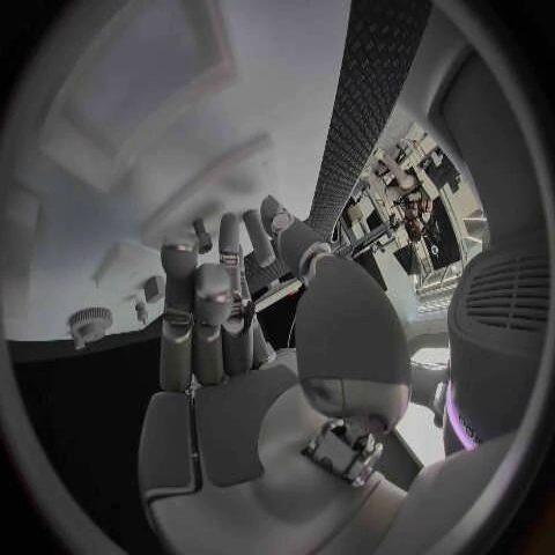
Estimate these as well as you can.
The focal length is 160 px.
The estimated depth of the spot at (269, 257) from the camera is 12.8 centimeters.
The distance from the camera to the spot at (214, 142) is 7.1 centimeters.
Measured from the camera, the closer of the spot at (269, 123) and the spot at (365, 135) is the spot at (269, 123).
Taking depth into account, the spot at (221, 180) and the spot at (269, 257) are 6.1 centimeters apart.
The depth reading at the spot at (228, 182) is 9.7 centimeters.
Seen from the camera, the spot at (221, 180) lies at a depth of 9.3 centimeters.
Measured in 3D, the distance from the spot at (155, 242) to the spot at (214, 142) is 7.9 centimeters.
